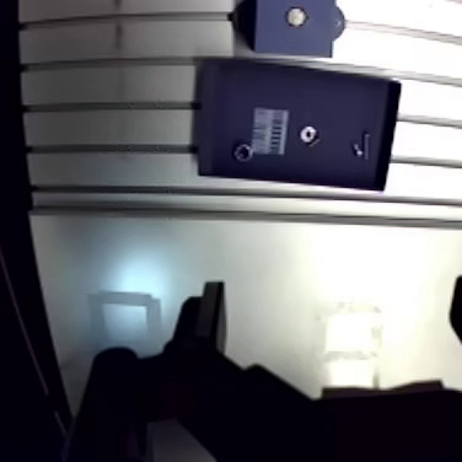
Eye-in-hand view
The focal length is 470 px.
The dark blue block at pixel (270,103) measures 0.13 meters across.
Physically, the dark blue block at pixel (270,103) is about 0.22 meters in length.
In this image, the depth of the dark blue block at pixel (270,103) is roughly 0.50 meters.
